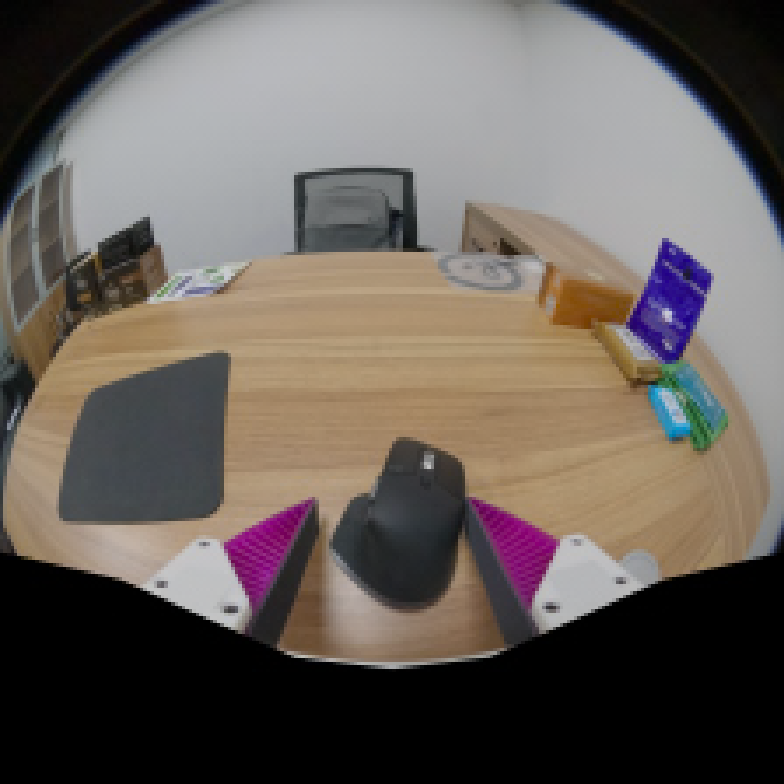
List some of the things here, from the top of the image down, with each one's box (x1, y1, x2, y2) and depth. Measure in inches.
black office chair: [294, 168, 420, 252], 32.1 in
brown snack box: [539, 262, 637, 329], 14.6 in
paper booklet: [147, 262, 248, 304], 19.0 in
brown snack box: [595, 322, 662, 385], 12.8 in
black computer mouse: [329, 438, 466, 609], 5.9 in

